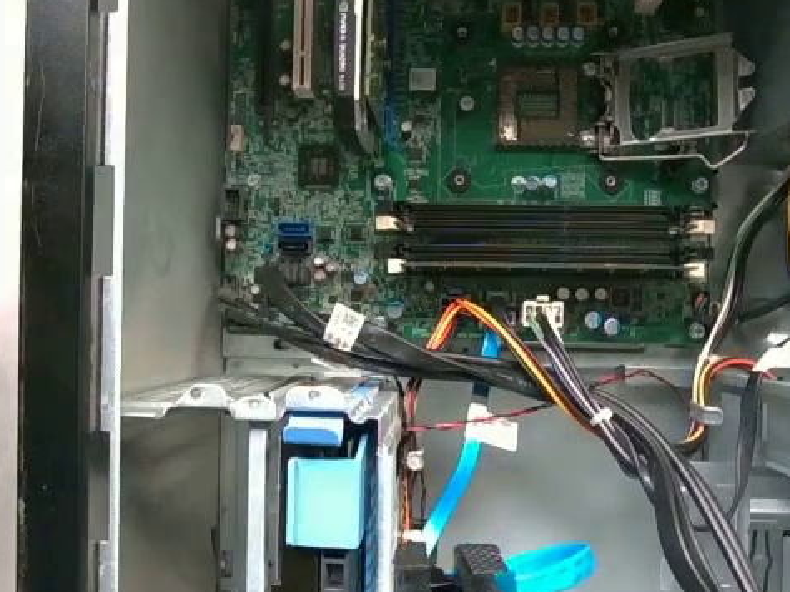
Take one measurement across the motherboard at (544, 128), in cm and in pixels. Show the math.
Real size: about 24.2 cm
Edges: (230, 128), (734, 128)
Size in the image = 734 - 230 = 504 px
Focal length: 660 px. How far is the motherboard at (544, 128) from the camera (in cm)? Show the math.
Distance = focal length * real size / size in the image = 660 * 24.2 / 504 = 31.7 cm
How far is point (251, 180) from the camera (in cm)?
33.7
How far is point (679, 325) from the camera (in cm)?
32.5
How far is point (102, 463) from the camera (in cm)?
18.8
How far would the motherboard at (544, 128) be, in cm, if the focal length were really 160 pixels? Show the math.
Distance = focal length * real size / size in the image = 160 * 24.2 / 504 = 7.7 cm
